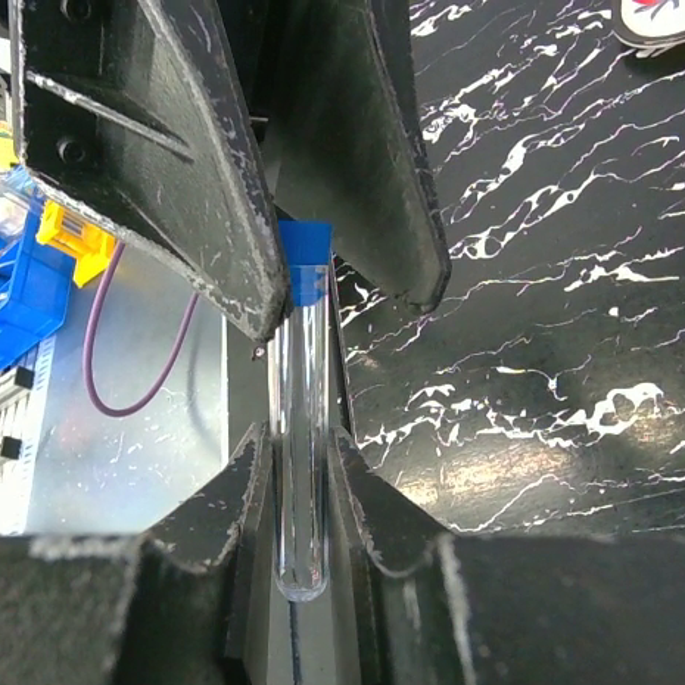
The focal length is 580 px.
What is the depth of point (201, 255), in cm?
11.2
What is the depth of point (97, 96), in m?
0.123
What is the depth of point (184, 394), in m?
0.587
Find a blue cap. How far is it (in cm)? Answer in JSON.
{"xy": [307, 239], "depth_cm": 11.3}
